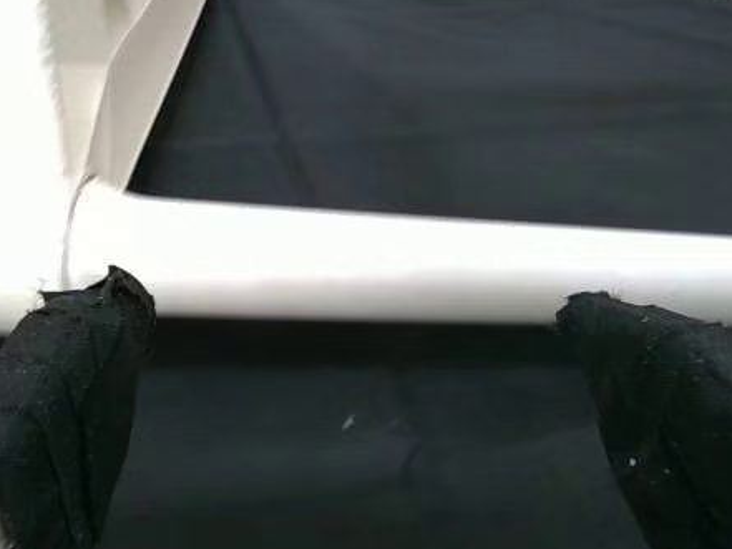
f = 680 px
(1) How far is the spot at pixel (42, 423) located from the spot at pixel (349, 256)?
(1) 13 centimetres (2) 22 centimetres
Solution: 1
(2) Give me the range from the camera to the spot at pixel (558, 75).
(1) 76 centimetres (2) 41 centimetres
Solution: 2
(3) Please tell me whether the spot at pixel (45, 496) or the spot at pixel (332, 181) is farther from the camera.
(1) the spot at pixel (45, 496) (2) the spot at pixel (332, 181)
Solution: 2
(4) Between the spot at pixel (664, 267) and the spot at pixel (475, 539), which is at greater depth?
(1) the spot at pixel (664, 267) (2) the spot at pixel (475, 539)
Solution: 1
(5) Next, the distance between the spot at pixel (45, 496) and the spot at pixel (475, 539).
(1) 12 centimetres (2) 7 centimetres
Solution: 1
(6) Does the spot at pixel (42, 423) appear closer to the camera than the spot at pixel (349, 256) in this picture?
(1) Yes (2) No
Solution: 1
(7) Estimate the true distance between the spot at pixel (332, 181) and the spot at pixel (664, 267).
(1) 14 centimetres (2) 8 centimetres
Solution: 1
